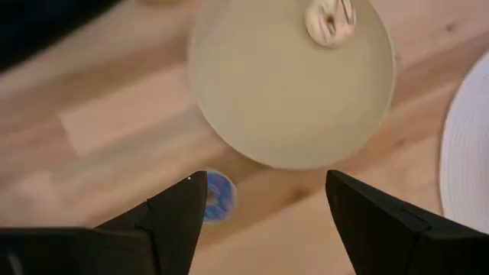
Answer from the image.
After rotating the picture half a turn, is the tiny cream donut at <330, 14> on the left or right of the tiny blue donut at <221, 188>?
Options: left | right
left
Pushing the tiny blue donut at <221, 188> in a straight line until it touches the tiny cream donut at <330, 14>: which way does the tiny blue donut at <221, 188> travel in the camera's view, right or left?
Options: right | left
right
